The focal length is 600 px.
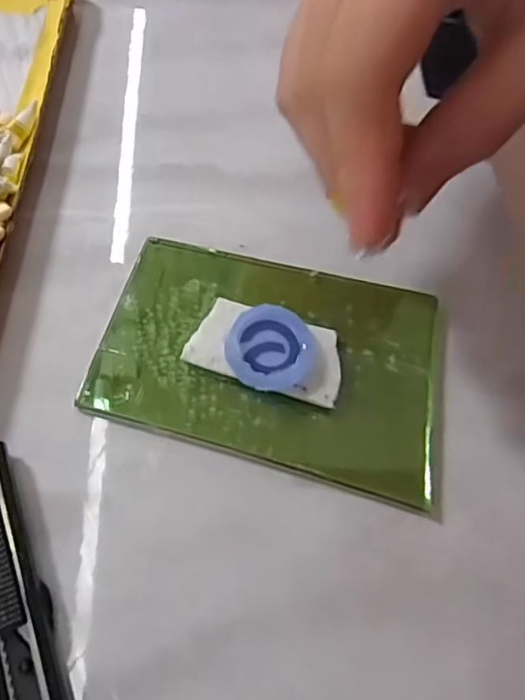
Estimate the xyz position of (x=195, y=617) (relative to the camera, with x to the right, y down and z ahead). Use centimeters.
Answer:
(-2.0, 6.8, 16.8)

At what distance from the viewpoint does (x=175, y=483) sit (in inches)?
7.07

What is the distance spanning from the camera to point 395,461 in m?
0.186

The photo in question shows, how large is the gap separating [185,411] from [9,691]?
8.0 centimetres

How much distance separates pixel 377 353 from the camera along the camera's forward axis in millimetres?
199

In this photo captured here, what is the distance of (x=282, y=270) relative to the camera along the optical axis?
0.676 feet

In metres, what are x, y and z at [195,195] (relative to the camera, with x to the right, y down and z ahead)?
(-0.027, -0.060, 0.218)

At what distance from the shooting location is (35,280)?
0.648ft

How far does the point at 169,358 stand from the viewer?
0.189 meters

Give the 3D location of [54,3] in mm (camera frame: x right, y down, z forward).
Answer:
(-96, -159, 241)

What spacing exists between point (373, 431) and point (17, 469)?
0.105 metres

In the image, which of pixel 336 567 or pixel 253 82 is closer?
pixel 336 567

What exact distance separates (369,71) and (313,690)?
0.151 m

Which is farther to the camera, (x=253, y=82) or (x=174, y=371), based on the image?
(x=253, y=82)

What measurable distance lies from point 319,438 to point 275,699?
0.214 ft

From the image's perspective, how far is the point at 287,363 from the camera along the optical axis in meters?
0.190

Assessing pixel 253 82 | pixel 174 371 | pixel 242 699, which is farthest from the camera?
pixel 253 82

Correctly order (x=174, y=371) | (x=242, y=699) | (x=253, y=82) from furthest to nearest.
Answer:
1. (x=253, y=82)
2. (x=174, y=371)
3. (x=242, y=699)

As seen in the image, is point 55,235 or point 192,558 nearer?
point 192,558

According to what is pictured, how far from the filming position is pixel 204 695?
16.3cm

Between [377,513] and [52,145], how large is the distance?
173mm

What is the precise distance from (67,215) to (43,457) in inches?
3.40

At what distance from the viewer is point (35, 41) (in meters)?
0.234
